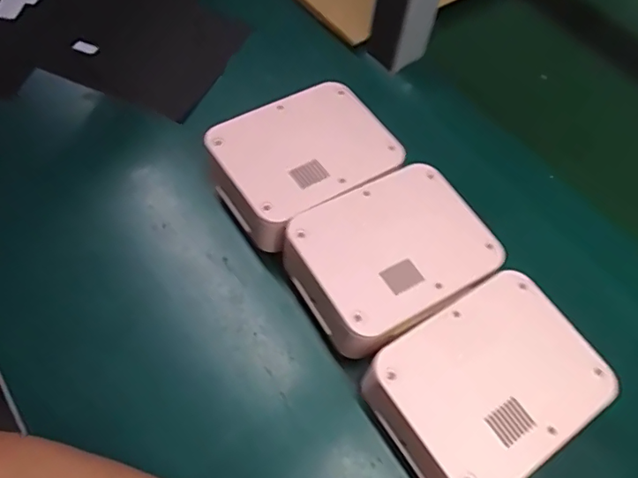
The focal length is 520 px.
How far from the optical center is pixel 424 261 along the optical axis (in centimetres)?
34.6

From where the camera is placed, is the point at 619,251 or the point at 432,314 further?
the point at 619,251

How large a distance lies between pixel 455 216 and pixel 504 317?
7.8 centimetres

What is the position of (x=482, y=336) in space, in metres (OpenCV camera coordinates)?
(0.101, 0.060, 0.324)

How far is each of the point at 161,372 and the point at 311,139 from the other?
0.203 m

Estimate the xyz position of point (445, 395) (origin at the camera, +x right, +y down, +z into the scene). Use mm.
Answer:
(73, 90, 302)

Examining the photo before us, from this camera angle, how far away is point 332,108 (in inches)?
16.29

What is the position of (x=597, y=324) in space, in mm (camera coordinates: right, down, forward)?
(224, 68, 422)

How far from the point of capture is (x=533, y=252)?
0.435 m

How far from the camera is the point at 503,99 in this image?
0.514 m

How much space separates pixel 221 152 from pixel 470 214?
183 millimetres

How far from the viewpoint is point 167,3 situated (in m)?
0.758

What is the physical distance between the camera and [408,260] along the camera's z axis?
0.345m

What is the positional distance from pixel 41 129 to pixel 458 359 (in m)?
0.460

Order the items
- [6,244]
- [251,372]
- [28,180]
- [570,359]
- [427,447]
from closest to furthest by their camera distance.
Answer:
[427,447], [570,359], [251,372], [28,180], [6,244]

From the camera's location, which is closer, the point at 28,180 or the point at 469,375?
the point at 469,375

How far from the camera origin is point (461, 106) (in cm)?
50.2

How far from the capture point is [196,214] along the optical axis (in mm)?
428

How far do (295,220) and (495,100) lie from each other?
10.88 inches

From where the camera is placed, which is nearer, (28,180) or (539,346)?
(539,346)

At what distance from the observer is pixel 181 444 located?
1.147 ft

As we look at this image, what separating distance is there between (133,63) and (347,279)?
639 millimetres

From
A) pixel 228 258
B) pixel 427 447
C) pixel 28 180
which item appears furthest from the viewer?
pixel 28 180
